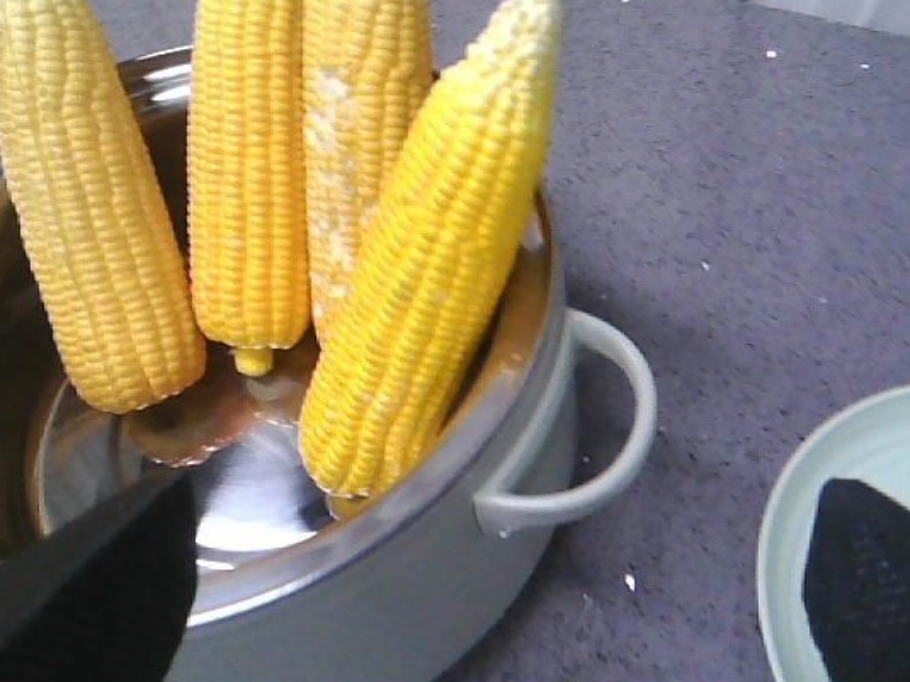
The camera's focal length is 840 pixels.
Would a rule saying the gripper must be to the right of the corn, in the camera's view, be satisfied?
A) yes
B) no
A)

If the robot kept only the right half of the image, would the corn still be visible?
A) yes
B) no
B)

